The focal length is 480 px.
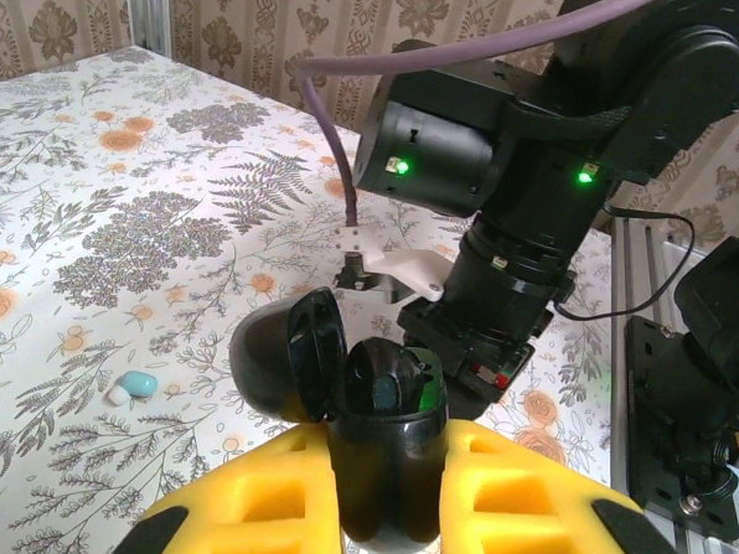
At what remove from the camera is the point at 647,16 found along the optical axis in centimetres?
16.9

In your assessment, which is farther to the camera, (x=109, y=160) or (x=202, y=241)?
(x=109, y=160)

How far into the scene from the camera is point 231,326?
36.3cm

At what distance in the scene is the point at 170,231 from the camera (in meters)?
0.424

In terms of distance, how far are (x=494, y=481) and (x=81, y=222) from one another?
0.434 meters

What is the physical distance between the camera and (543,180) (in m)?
0.224

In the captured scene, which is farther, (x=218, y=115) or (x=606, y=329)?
(x=218, y=115)

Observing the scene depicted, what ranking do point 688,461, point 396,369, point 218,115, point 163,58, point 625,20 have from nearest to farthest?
point 396,369 → point 625,20 → point 688,461 → point 218,115 → point 163,58

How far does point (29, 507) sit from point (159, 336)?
4.83 inches

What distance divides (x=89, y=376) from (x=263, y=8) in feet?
1.822

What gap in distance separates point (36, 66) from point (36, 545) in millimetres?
603

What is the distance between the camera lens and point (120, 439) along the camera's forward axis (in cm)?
28.5

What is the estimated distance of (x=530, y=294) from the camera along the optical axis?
246 mm

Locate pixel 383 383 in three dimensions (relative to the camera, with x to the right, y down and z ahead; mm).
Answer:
(2, 16, 75)

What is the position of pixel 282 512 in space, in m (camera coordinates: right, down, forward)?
(-0.013, 0.034, 0.070)

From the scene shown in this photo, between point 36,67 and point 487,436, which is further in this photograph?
point 36,67

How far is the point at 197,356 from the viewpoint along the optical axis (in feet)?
1.107

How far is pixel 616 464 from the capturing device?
13.62 inches

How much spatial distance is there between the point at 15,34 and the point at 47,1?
0.194 feet

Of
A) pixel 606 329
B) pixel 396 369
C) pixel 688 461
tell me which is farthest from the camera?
pixel 606 329

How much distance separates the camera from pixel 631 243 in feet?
1.900

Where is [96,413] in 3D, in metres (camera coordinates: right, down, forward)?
(-0.165, 0.082, 0.293)

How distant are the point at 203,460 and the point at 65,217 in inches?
10.07
